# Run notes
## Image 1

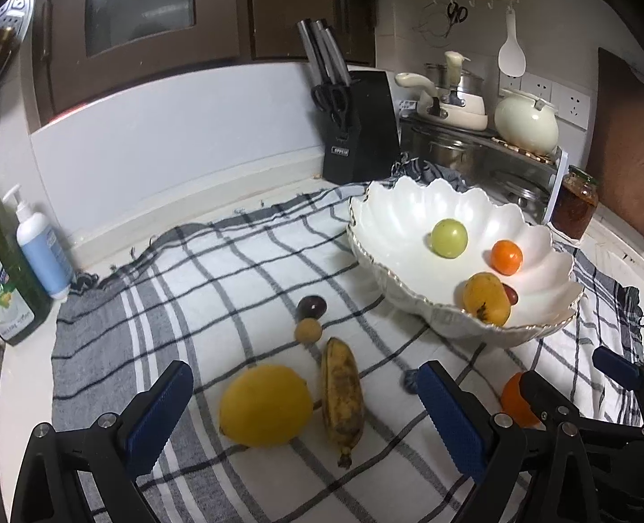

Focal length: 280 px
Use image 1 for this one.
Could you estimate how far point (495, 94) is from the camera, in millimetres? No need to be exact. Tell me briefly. That's 517 mm.
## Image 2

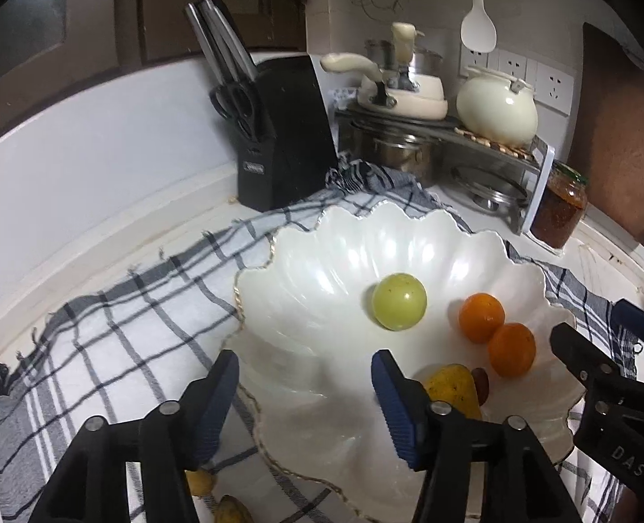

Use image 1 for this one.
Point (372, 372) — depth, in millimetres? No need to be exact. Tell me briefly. I'd say 209 mm.
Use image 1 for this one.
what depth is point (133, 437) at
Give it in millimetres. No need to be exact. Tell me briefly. Around 50 mm.
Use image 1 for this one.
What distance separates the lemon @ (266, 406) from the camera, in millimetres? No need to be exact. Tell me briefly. 140 mm.
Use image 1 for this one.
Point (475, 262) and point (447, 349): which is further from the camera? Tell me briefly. I'd go with point (475, 262).
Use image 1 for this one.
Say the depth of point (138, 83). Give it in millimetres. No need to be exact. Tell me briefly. I'd say 299 mm.
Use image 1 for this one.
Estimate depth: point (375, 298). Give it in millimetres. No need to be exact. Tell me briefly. About 278 mm.
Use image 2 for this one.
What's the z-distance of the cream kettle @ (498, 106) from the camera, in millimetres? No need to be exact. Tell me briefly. I'd estimate 325 mm.
